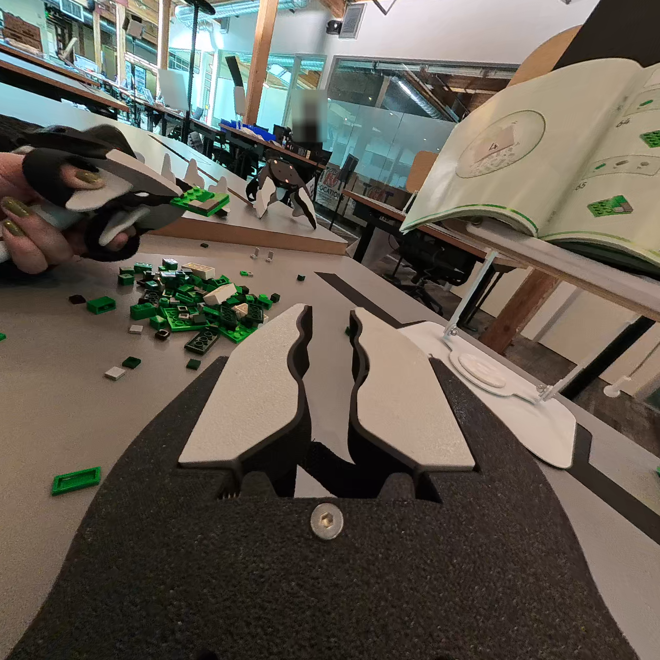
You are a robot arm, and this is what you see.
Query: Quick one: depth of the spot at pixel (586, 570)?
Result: About 47 millimeters from the camera.
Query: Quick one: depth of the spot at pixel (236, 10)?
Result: About 4662 millimeters from the camera.
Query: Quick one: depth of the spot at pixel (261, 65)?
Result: About 4064 millimeters from the camera.
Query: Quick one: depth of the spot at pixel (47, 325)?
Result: About 197 millimeters from the camera.
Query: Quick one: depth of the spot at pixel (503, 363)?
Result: About 434 millimeters from the camera.
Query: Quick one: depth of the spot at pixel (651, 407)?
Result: About 2640 millimeters from the camera.
